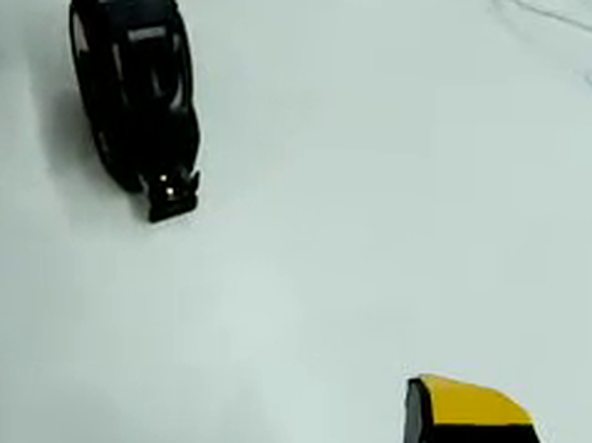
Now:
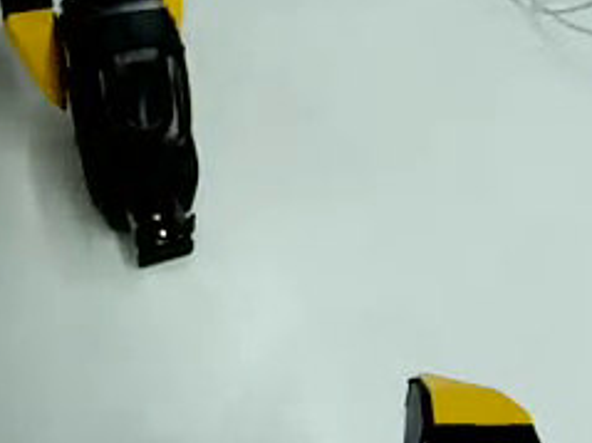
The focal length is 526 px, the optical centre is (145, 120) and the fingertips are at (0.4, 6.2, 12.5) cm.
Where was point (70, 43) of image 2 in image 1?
[85, 23]
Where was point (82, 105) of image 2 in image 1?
[93, 79]
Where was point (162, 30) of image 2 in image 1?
[167, 11]
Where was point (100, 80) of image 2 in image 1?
[114, 54]
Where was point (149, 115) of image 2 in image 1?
[160, 83]
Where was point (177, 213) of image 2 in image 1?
[183, 173]
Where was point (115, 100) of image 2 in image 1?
[129, 71]
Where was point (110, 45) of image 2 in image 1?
[119, 24]
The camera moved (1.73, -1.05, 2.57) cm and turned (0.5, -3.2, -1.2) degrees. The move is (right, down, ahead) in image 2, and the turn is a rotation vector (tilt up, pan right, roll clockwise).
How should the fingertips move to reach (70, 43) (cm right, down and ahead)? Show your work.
In image 1: (85, 23)
Lens distortion: small
With the camera's turn undone = (85, 23) rotated by (-0.5, 3.2, 1.2) degrees = (117, 27)
Parallax in x = 117 − 70 = 47 px
Pixels from centre = 117 − 145 = -28 px
Depth = (focal length × move right − pixels from centre × move ahead) ÷ parallax = (526 × 1.73 − (-28) × 2.57) ÷ 47 = (909.98 − (-71.96)) ÷ 47 = 981.94 ÷ 47 = 20.9 cm
Right of the camera = (x − centre x) × depth ÷ focal length = (70 − 145) × 20.9 ÷ 526 = -3.0 cm
Down from the camera = (y − centre y) × depth ÷ focal length = (43 − 120) × 20.9 ÷ 526 = -3.1 cm
From the fingertips = (right, down, depth) − fingertips = (-3.0, -3.1, 20.9) − (0.4, 6.2, 12.5) = (-3.4, -9.3, 8.4) cm
Is that point where the fingertips would close? no
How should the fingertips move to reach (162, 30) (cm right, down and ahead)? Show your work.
In image 1: (167, 11)
Lens distortion: small
With the camera's turn undone = (167, 11) rotated by (-0.5, 3.2, 1.2) degrees = (199, 16)
Parallax in x = 199 − 162 = 37 px
Pixels from centre = 199 − 145 = 54 px
Depth = (focal length × move right − pixels from centre × move ahead) ÷ parallax = (526 × 1.73 − 54 × 2.57) ÷ 37 = (909.98 − 138.78) ÷ 37 = 771.2 ÷ 37 = 20.8 cm
Right of the camera = (x − centre x) × depth ÷ focal length = (162 − 145) × 20.8 ÷ 526 = 0.7 cm
Down from the camera = (y − centre y) × depth ÷ focal length = (30 − 120) × 20.8 ÷ 526 = -3.6 cm
From the fingertips = (right, down, depth) − fingertips = (0.7, -3.6, 20.8) − (0.4, 6.2, 12.5) = (0.3, -9.8, 8.3) cm
Is that point where the fingertips would close? no
